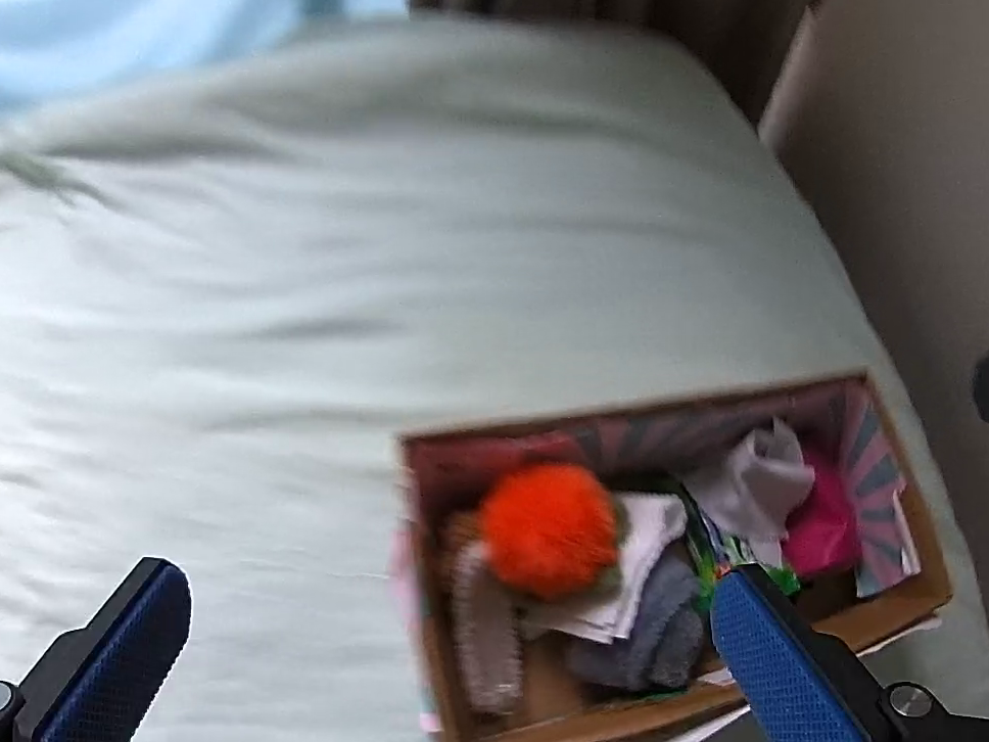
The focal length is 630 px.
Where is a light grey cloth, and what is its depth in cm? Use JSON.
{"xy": [755, 479], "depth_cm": 35.2}
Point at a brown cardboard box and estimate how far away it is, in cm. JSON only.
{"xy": [586, 740], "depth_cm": 25.6}
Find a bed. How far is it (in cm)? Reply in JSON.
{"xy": [96, 398], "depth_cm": 43.6}
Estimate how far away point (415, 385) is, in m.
0.454
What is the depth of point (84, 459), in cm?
41.3
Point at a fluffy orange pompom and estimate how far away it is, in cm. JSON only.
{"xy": [548, 527], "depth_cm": 31.2}
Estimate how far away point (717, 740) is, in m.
0.338
